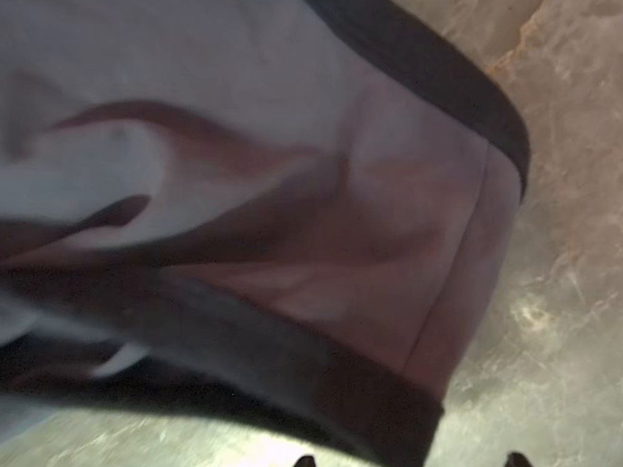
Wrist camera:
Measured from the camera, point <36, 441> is 151 mm away.
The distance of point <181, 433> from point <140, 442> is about 13 mm.
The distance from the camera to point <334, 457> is 135 mm.
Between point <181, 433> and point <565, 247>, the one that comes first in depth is point <565, 247>.
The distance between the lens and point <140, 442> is 145 mm.
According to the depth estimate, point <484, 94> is 111 mm from the camera.
